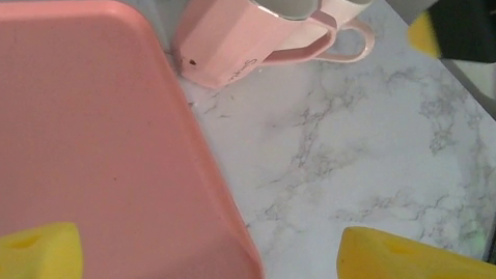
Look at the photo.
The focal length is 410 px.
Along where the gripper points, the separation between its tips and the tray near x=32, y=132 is 15.8 cm.
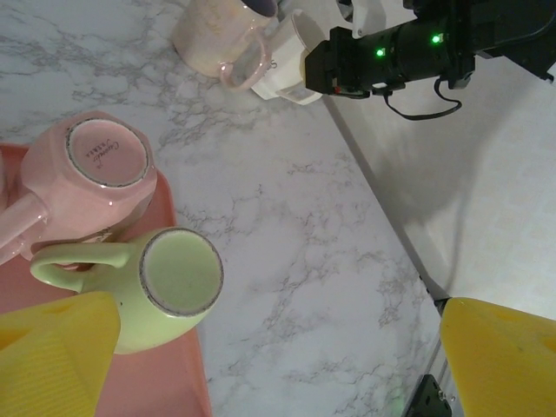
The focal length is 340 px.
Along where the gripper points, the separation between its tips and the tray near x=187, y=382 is 10.6 cm.
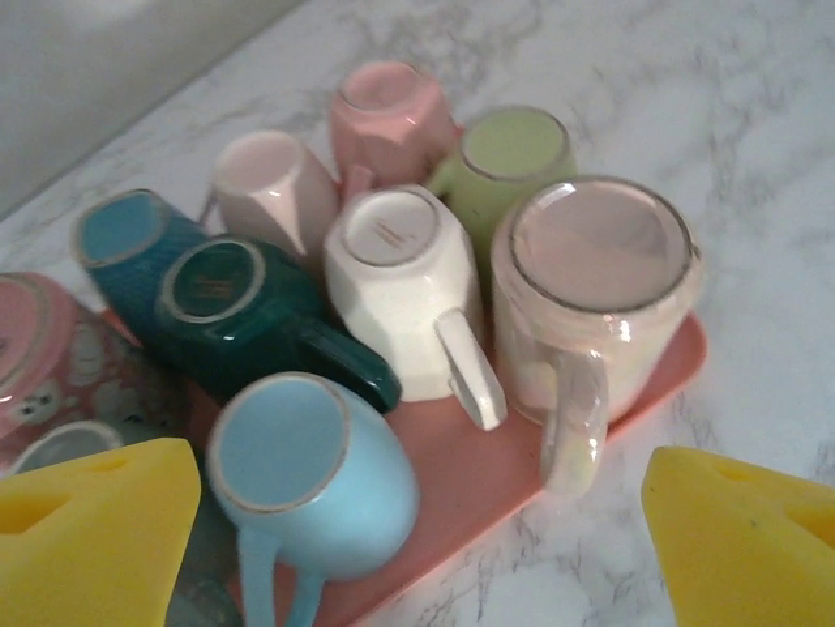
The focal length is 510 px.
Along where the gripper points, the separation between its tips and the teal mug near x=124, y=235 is 18.0 cm.
